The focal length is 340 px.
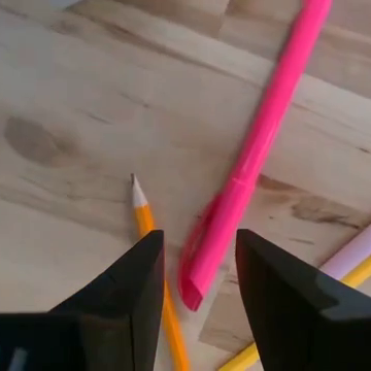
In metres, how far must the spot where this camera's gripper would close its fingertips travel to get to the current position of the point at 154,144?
0.05

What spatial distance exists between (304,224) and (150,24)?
107 millimetres

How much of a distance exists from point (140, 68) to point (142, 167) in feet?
0.14

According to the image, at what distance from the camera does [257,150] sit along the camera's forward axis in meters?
0.14

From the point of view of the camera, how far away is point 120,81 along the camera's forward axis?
0.451 ft

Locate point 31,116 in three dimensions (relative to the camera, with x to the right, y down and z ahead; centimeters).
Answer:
(-6.7, -3.0, 14.1)

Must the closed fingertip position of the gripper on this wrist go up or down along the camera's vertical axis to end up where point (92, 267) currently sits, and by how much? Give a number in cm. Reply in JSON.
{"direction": "down", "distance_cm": 2.0}

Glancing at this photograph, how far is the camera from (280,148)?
0.470 ft

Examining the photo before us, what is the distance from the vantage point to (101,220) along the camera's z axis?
15.1 cm

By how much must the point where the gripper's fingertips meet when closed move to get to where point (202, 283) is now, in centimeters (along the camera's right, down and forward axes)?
(0.2, 2.7, 4.5)

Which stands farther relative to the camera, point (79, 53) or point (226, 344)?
point (226, 344)

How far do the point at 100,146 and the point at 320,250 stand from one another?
0.357 ft

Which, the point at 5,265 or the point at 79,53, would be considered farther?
the point at 5,265

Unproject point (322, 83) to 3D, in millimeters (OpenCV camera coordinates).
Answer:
(55, -42, 137)

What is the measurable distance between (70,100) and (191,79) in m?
0.05

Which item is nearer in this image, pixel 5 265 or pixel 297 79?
pixel 297 79

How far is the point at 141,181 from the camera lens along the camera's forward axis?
0.15 metres

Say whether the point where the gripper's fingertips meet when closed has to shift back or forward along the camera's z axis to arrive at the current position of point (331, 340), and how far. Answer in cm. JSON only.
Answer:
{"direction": "back", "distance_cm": 5.5}

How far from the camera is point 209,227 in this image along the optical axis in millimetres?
151

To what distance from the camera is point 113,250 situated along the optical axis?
154 millimetres

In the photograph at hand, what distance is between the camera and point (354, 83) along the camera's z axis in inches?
5.40

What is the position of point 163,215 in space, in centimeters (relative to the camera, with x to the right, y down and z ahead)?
(-1.0, 1.4, 15.0)

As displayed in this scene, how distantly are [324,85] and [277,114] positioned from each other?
0.02 meters

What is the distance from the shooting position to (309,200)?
0.486 feet

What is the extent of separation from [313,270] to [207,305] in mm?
93
